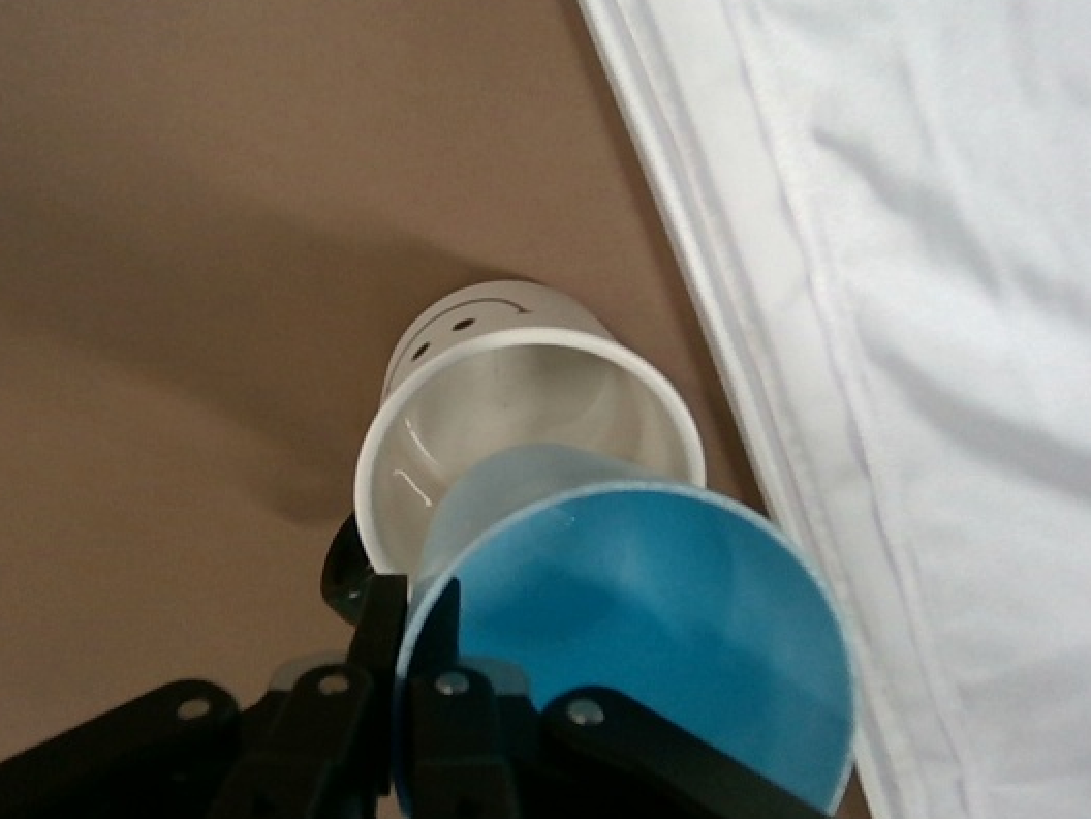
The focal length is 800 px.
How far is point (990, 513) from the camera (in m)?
0.285
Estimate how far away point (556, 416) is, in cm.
28.5
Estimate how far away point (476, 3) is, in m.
0.253
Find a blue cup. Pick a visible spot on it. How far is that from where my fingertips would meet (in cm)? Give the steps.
Where the fingertips would meet: pixel (412, 645), depth ≈ 16.4 cm
Blue cup: pixel (614, 575), depth ≈ 19.4 cm
Forward = object depth - fingertip depth = 19.4 - 16.4 = 3.0 cm
Right of the fingertips ≈ 4.7 cm
Down from the fingertips ≈ -0.5 cm
Distance = √(forward² + right² + down²) = √(3.0² + 4.7² + (-0.5)²) = 5.6 cm
